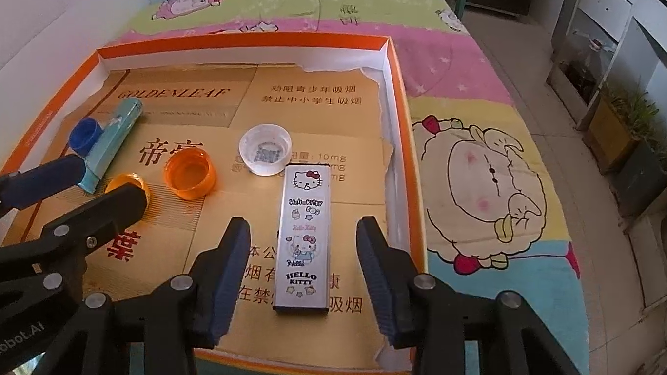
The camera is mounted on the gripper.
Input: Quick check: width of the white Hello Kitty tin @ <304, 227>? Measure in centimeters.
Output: 2.5 cm wide.
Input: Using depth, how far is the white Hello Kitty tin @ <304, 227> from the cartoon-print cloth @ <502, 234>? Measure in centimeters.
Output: roughly 11.8 cm
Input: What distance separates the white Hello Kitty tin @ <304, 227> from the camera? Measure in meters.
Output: That's 0.142 m.
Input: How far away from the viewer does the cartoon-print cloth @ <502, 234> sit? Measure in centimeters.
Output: 14.4 cm or so.
